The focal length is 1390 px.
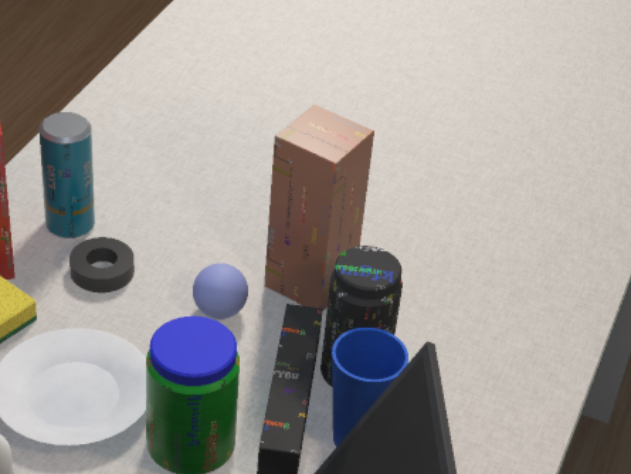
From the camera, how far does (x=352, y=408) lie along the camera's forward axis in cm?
124.8

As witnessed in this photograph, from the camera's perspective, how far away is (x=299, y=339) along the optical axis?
1351 millimetres

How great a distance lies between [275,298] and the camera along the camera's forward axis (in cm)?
145.6

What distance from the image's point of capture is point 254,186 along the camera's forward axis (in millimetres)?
1599

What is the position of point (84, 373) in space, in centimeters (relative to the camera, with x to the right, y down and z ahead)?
(-22.4, 13.2, 134.7)

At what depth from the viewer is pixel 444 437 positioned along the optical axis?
3.515ft

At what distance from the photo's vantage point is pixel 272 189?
1.384m

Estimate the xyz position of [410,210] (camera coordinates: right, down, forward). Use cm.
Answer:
(10.8, -3.0, 158.7)

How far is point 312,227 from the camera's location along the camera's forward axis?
1380mm

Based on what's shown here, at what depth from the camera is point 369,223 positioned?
156.3 centimetres

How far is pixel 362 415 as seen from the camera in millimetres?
1250
